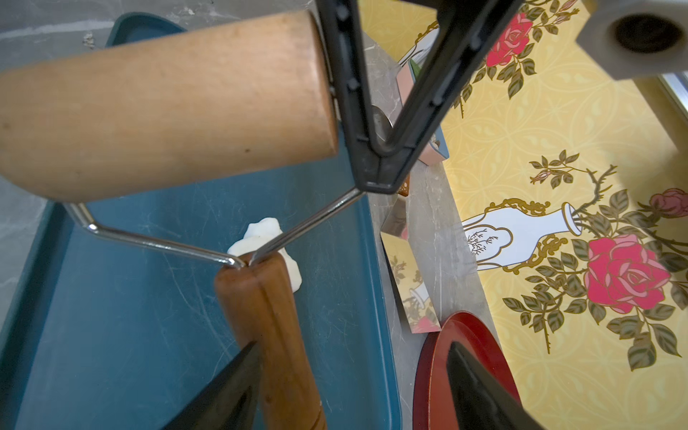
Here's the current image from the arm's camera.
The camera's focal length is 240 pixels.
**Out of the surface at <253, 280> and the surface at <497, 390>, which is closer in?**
The surface at <497, 390>

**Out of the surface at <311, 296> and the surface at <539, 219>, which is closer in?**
The surface at <311, 296>

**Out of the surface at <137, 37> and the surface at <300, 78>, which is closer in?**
The surface at <300, 78>

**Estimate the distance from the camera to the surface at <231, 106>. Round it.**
About 0.07 m

